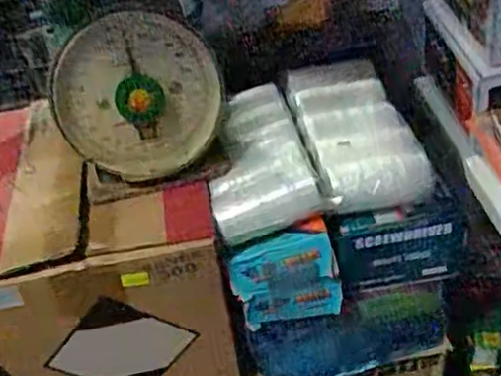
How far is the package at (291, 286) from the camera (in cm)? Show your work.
Edge pixels: (230, 287), (338, 267)
Physical span ~ 9.8 cm
Apparent span = sqrt((338 - 230)**2 + (287 - 267)**2) = 110 px
Focal length ~ 670 px
Distance from the camera = focal length * physical span / apparent span = 670 * 9.8 / 110 = 59.7 cm
